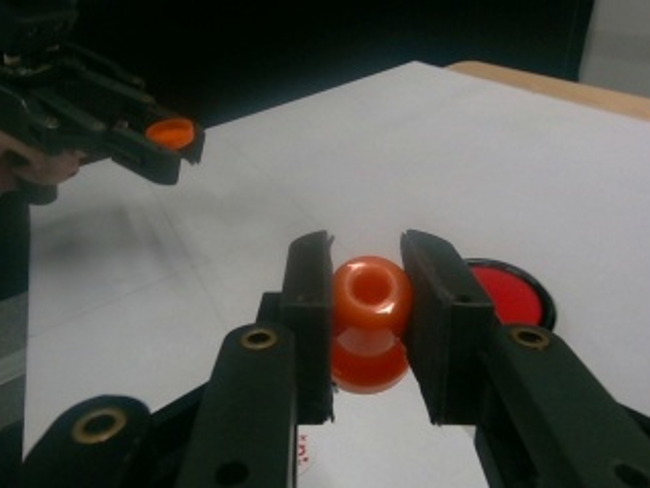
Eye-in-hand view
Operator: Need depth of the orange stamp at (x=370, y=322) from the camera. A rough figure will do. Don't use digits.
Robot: eight centimetres
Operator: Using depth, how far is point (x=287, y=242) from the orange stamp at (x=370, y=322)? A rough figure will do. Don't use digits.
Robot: twenty-three centimetres
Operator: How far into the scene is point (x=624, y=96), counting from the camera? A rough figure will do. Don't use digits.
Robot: forty-six centimetres
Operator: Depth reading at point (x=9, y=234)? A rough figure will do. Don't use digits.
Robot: one hundred sixteen centimetres
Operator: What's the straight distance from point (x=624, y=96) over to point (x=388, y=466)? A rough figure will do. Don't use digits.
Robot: forty-seven centimetres
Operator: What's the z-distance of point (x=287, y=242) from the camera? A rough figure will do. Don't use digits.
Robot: thirty-one centimetres
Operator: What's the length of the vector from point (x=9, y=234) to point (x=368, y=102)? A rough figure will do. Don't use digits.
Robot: one hundred eleven centimetres
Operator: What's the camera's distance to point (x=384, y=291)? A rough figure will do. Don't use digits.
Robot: eight centimetres
